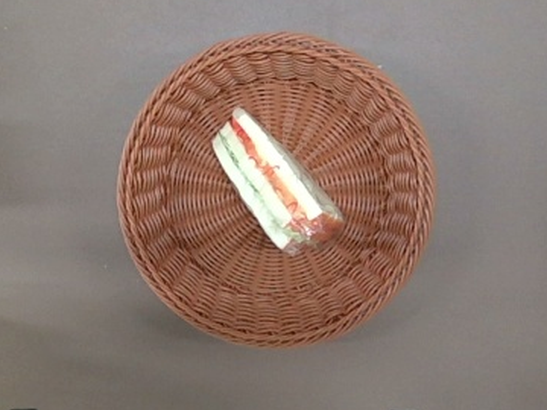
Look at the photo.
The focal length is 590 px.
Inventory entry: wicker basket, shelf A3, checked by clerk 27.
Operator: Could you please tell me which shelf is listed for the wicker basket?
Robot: Shelf A3
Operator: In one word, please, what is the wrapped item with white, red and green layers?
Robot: Sandwich
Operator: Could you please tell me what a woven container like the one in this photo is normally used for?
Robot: It is normally used for holding or carrying items such as food.
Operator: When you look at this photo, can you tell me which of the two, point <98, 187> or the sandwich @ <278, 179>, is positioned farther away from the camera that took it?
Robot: point <98, 187>
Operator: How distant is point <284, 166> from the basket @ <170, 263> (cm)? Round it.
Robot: 16 cm
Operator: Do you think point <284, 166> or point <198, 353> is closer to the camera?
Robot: point <284, 166>
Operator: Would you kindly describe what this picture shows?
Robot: A wrapped sandwich with red and green fillings lies in a round reddish-brown wicker basket on a plain grey surface.
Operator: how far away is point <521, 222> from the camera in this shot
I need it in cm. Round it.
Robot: 61 cm
